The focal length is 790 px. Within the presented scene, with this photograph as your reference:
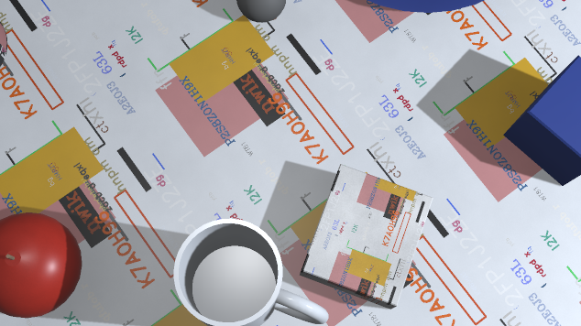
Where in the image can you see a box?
(367,237)

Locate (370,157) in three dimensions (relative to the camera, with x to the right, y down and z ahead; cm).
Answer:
(6.3, -0.5, 61.6)

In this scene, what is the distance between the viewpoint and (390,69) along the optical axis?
0.64 metres

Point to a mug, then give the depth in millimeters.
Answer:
[235,278], 585 millimeters

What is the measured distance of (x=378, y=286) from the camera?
56.0cm

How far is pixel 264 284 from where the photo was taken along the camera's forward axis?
58.4cm

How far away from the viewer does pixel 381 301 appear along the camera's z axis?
563 mm

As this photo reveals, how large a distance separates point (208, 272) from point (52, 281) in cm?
11.5

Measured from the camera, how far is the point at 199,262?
0.58 metres

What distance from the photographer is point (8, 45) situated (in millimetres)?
630

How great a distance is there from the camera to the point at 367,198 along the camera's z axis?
576 mm

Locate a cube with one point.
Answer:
(573, 122)

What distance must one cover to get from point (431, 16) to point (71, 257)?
342 millimetres

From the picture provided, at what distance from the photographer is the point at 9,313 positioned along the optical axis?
534 mm

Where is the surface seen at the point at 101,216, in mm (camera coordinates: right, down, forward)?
(-144, 41, 597)
